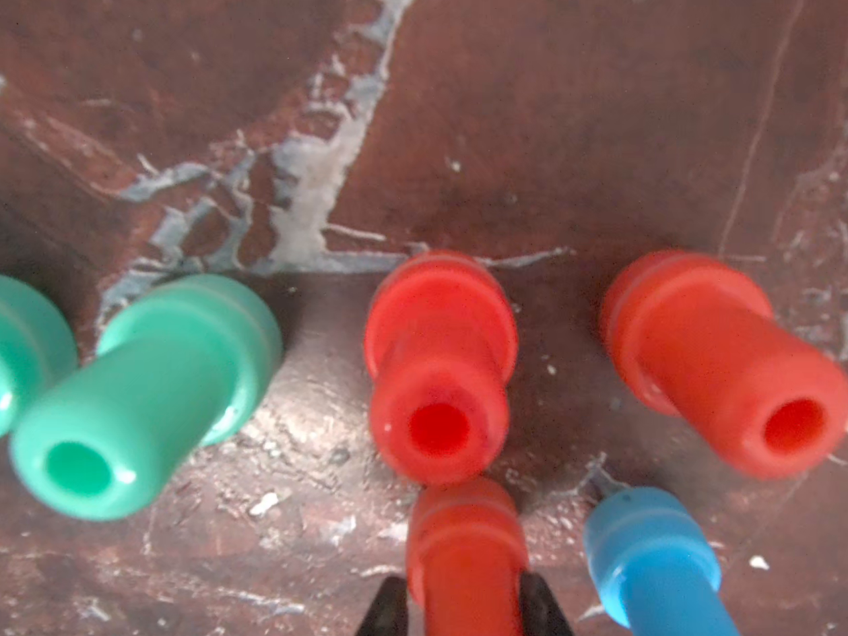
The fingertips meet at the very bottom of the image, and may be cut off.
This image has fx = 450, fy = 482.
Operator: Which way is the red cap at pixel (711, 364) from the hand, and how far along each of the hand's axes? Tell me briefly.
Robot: Travel 3.4cm right, 5.7cm up and 0.8cm back.
